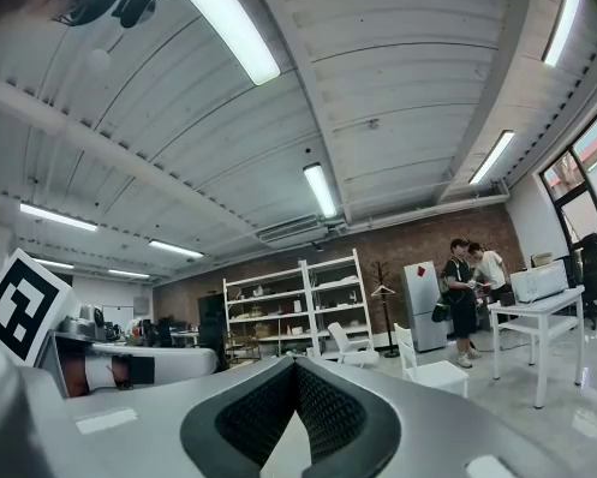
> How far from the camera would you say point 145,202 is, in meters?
That's 2.3 m.
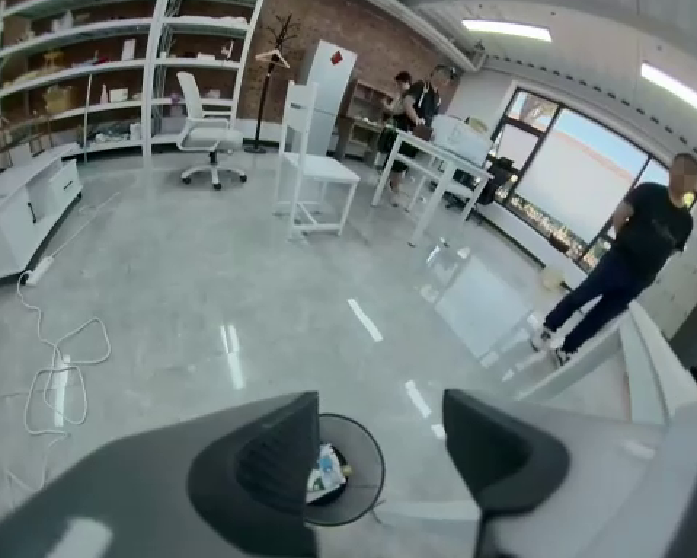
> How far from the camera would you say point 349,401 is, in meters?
That's 0.7 m.
